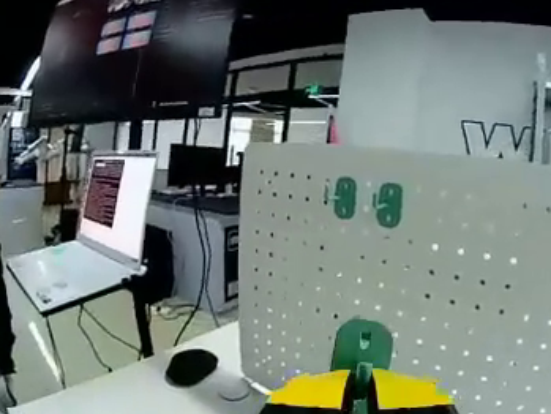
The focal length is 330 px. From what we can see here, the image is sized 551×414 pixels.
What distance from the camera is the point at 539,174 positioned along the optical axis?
21.9 centimetres

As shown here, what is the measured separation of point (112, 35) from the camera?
1.970 ft

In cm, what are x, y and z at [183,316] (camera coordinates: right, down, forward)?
(-66.8, 74.7, 219.5)

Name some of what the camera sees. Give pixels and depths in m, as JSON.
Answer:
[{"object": "green hook assembly", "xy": [362, 345], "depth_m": 0.125}]

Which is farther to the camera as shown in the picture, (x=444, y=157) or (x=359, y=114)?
(x=359, y=114)

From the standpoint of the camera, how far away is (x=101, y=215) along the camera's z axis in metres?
0.762

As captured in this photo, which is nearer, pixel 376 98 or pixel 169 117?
pixel 169 117

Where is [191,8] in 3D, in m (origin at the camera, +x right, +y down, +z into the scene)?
(-0.182, -0.373, 0.549)

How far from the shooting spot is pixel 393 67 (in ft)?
8.625

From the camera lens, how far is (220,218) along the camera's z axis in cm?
226.6

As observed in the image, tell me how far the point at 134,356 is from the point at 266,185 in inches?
67.50

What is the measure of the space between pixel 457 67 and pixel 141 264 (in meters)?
2.777

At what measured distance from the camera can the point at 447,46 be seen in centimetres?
238.0

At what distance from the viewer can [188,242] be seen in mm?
2396

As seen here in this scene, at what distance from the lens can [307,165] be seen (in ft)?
1.263

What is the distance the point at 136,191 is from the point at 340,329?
65.0 centimetres

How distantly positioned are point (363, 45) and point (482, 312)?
3070mm

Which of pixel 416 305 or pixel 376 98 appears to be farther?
pixel 376 98
